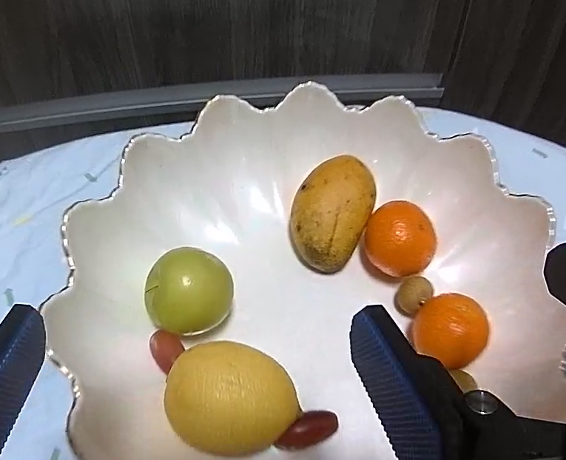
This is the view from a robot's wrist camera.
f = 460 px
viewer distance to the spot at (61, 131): 48.1 cm
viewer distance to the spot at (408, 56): 50.3 cm
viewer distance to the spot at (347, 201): 27.5 cm
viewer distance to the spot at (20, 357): 8.8 cm
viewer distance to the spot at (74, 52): 41.6 cm
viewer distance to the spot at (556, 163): 35.7 cm
